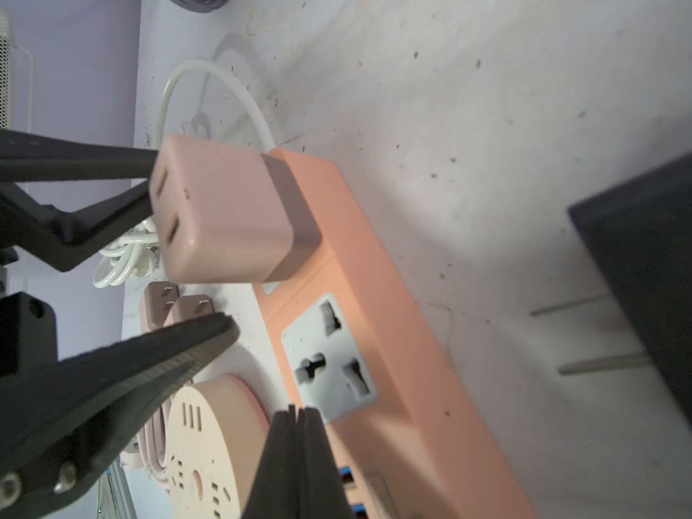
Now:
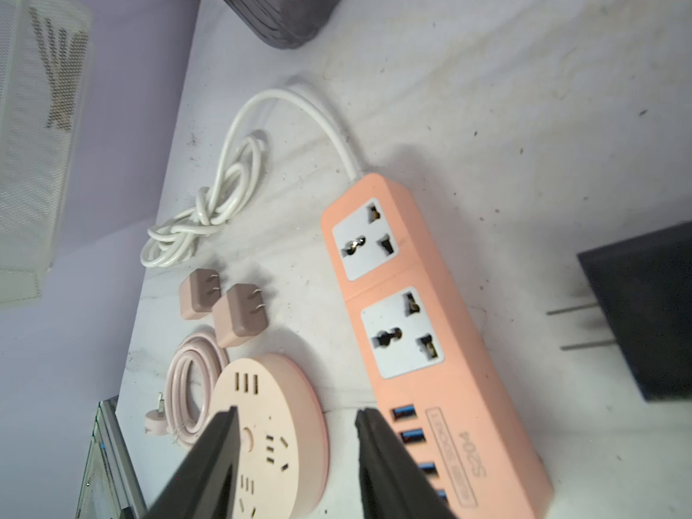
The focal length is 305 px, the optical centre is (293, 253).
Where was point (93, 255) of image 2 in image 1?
[71, 277]
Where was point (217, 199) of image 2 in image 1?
hidden
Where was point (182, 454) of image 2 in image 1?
[159, 491]
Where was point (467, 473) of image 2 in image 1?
out of view
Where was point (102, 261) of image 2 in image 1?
[82, 282]
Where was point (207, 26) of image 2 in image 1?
[150, 12]
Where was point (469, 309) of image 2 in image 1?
[428, 309]
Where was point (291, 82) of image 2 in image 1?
[221, 49]
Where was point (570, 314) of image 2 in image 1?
[568, 312]
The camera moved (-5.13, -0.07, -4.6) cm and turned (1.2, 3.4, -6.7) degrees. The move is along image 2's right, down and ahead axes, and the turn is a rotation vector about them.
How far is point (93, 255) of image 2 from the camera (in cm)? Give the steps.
In image 1: (71, 277)
Lens distortion: small
Without the rotation = (71, 277) rotated by (-1.2, -3.4, 6.7) degrees = (40, 256)
Shift in x = 40 - 93 = -53 px
Pixels from centre = 40 - 293 = -253 px
Depth = (focal length * move right - pixels from centre * move ahead) / shift = (305 * (-5.13) - (-253) * (-4.6)) / (-53) = (-1564.65 - 1163.8) / (-53) = -2728.45 / (-53) = 51.5 cm
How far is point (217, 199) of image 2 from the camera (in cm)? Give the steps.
In image 1: hidden, so can't triangulate
Estimated depth ~ 31.2 cm
